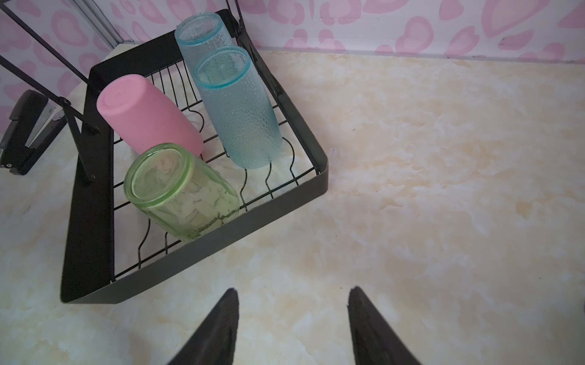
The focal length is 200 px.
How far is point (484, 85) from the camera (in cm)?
30.9
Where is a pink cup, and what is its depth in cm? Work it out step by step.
Position in the image: (139, 112)
Opposite edges: (128, 144), (172, 101)
Size in the image = √((172 − 128)² + (144 − 101)²) = 62 px
True size ≈ 6.9 cm
Distance from the camera = focal length × true size / size in the image = 200 × 6.9 / 62 = 22.3 cm
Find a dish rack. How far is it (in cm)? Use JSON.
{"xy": [106, 275], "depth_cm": 23.8}
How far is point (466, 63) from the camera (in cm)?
33.6
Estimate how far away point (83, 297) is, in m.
0.19
